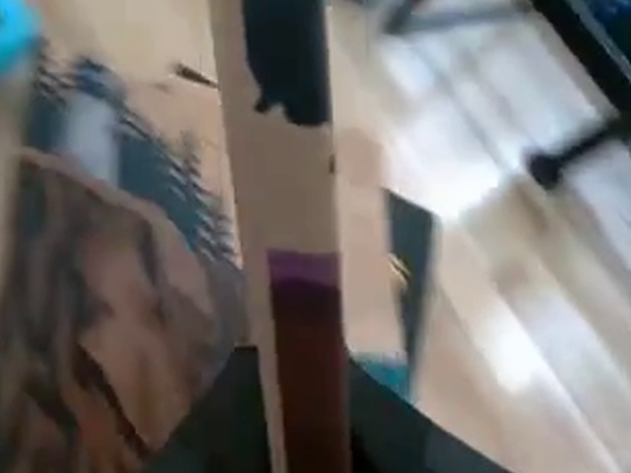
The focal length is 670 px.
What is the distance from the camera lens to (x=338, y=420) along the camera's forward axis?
6.3cm

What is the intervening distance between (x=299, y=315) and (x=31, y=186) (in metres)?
0.19

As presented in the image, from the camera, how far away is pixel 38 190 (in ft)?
0.74

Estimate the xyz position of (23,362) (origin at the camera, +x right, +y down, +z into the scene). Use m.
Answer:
(-0.090, 0.039, 0.196)

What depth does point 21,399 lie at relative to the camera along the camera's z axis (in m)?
0.19

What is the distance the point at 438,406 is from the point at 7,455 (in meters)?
0.18

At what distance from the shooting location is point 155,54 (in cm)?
29.5

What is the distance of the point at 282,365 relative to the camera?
6.1 centimetres

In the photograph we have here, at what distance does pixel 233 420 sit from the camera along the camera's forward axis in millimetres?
75

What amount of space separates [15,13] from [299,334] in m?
0.23

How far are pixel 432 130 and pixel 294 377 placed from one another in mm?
350

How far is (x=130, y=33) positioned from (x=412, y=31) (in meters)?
0.21

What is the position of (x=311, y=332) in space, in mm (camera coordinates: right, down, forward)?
(-1, 9, 60)

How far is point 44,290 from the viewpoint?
0.685 ft

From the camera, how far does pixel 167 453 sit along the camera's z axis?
0.07 metres

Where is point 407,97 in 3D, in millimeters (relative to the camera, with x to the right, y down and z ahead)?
(52, -80, 399)

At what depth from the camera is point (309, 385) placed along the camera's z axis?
6.2 cm
